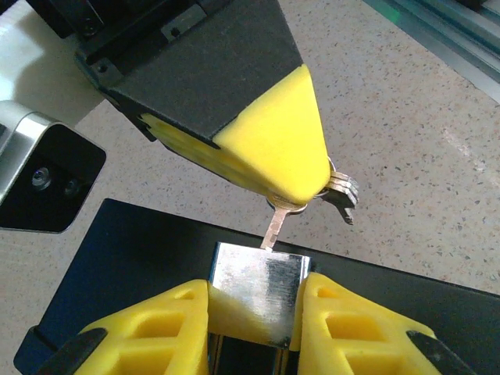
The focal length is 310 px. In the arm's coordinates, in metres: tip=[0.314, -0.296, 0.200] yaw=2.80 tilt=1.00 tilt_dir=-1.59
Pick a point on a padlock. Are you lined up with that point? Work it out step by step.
Padlock: pixel (262, 281)
Going straight down, the gripper lands at: (254, 298)
Error right in the picture ≈ 0.006 m
Error up in the picture ≈ 0.003 m
Picture right, in the arm's axes = (cos(yaw), sin(yaw)) = (cos(2.80), sin(2.80)) = (-0.942, 0.335)
Picture up, in the arm's axes = (-sin(yaw), cos(yaw)) = (-0.335, -0.942)
Move = error right * picture right + error up * picture up = 0.006 * (-0.942, 0.335) + 0.003 * (-0.335, -0.942) = (-0.007, -0.001) m
New position = tip + move = (0.314, -0.296) + (-0.007, -0.001) = (0.307, -0.297) m
Distance to move = sqrt((-0.007)^2 + (-0.001)^2) = 0.007 m
Lined up (within 0.02 m)? 0.007 < 0.02, so yes
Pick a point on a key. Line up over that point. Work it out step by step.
Key: pixel (274, 228)
Going straight down, the gripper lands at: (254, 298)
Error right in the picture ≈ 0.008 m
Error up in the picture ≈ 0.021 m
Picture right, in the arm's axes = (cos(yaw), sin(yaw)) = (cos(2.80), sin(2.80)) = (-0.942, 0.335)
Picture up, in the arm's axes = (-sin(yaw), cos(yaw)) = (-0.335, -0.942)
Move = error right * picture right + error up * picture up = 0.008 * (-0.942, 0.335) + 0.021 * (-0.335, -0.942) = (-0.015, -0.017) m
New position = tip + move = (0.314, -0.296) + (-0.015, -0.017) = (0.299, -0.313) m
Distance to move = sqrt((-0.015)^2 + (-0.017)^2) = 0.023 m
Lined up before the move (within 0.02 m)? 0.023 >= 0.02, so no
